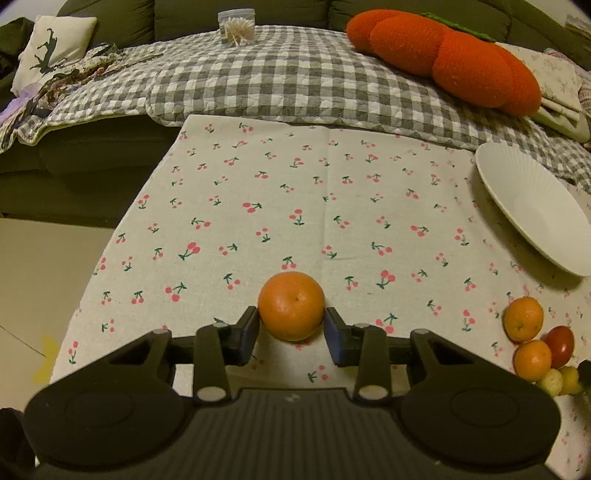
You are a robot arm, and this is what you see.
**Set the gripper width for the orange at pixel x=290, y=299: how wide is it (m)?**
0.036 m

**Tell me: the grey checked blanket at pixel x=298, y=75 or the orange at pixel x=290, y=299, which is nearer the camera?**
the orange

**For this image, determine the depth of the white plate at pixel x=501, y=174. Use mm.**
258 mm

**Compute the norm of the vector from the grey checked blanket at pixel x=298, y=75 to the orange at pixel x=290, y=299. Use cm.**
29.5 cm

